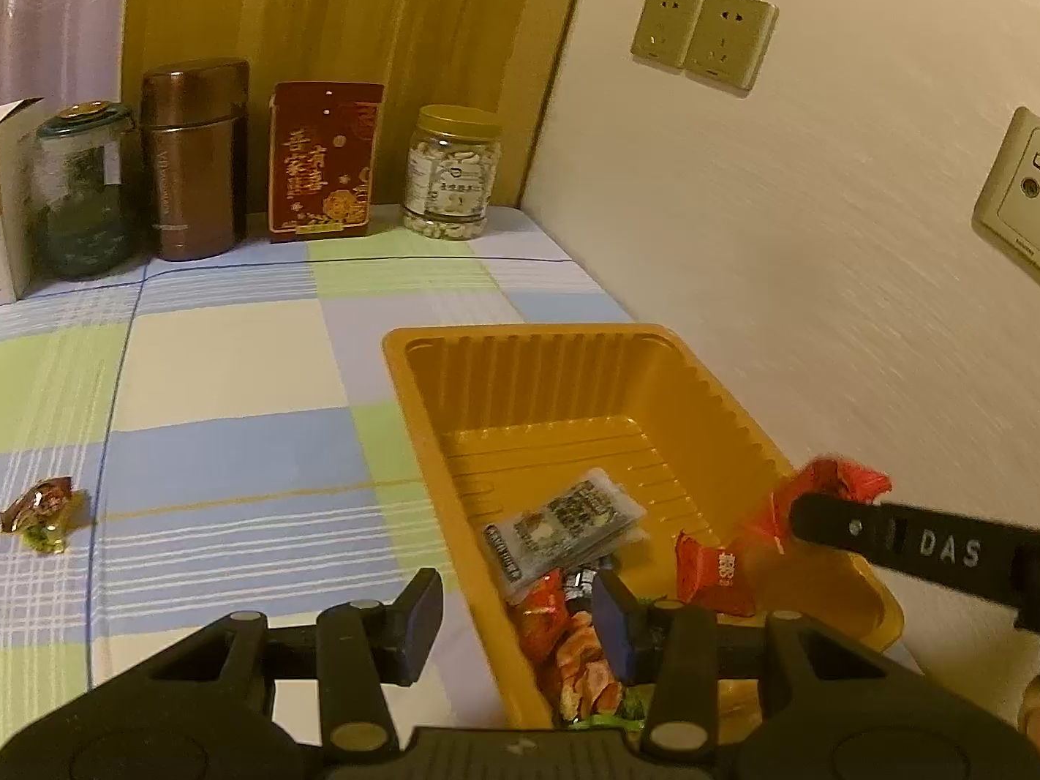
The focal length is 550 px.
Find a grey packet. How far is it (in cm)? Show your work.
Location: (571, 527)
Edge pixels: (547, 502), (580, 564)
Apparent size = sqrt((580 - 547)^2 + (564 - 502)^2) = 70 px
True size: about 3.7 cm
Distance from the camera = focal length * true size / apparent size = 550 * 3.7 / 70 = 29.1 cm
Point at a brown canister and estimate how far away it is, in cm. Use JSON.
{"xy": [194, 161], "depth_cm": 39.1}
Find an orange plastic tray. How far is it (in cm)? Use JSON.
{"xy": [534, 366], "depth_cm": 35.5}
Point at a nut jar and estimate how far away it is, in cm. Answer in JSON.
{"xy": [454, 175], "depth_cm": 51.7}
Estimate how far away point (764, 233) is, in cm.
37.3
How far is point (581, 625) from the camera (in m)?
0.24
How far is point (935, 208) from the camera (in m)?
0.24
